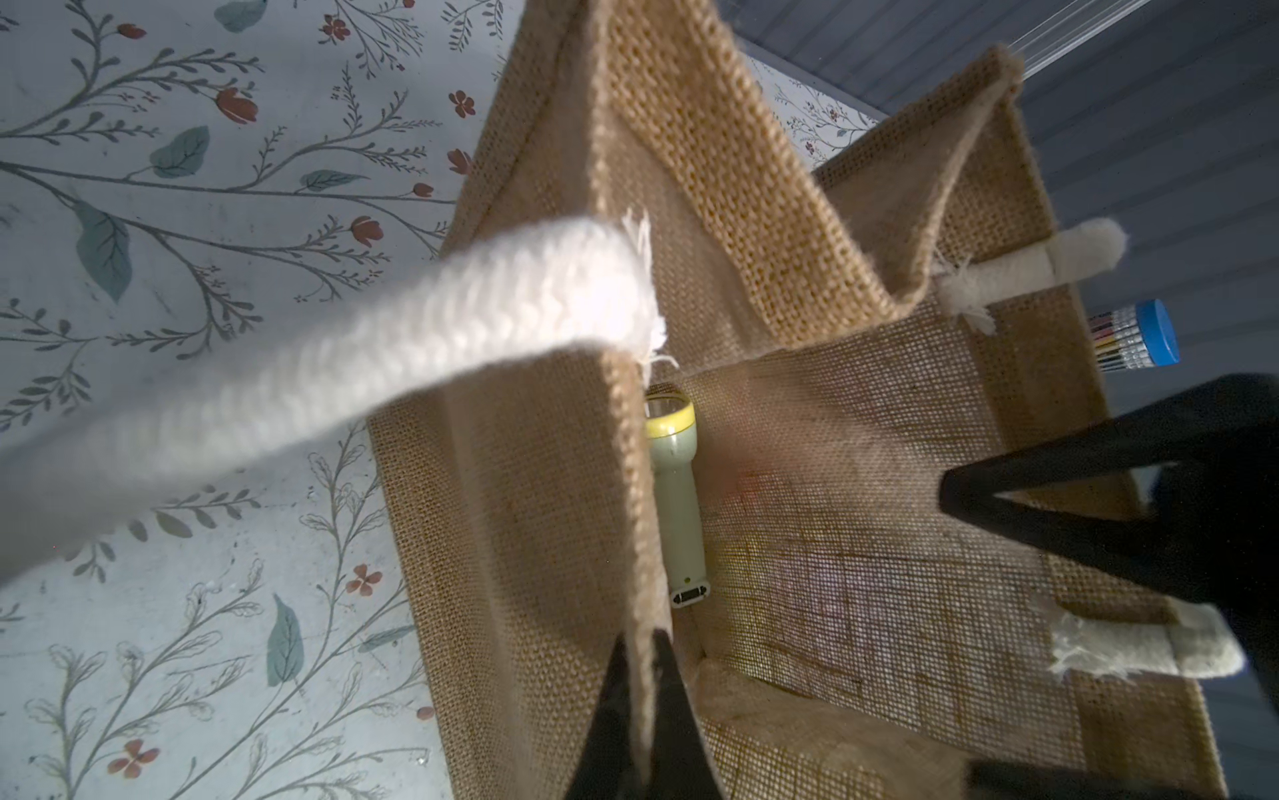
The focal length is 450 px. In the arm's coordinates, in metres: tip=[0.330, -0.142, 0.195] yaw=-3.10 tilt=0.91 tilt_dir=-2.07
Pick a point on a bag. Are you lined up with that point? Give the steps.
Bag: at (863, 643)
Where the gripper would land if lowered straight down: (453, 582)
Offset right in the picture ≈ 0.154 m
Offset up in the picture ≈ -0.024 m
Picture right, in the arm's axes = (cos(yaw), sin(yaw)) = (cos(-3.10), sin(-3.10)) = (-0.999, -0.042)
Picture up, in the arm's axes = (-sin(yaw), cos(yaw)) = (0.042, -0.999)
Move = offset right · picture right + offset up · picture up = 0.154 · (-0.999, -0.042) + (-0.024) · (0.042, -0.999) = (-0.155, 0.018) m
New position = tip + move = (0.330, -0.142) + (-0.155, 0.018) = (0.175, -0.124) m
Distance to move = √((-0.155)² + 0.018²) = 0.156 m
Lined up (within 0.02 m)? 0.156 ≥ 0.02, so no
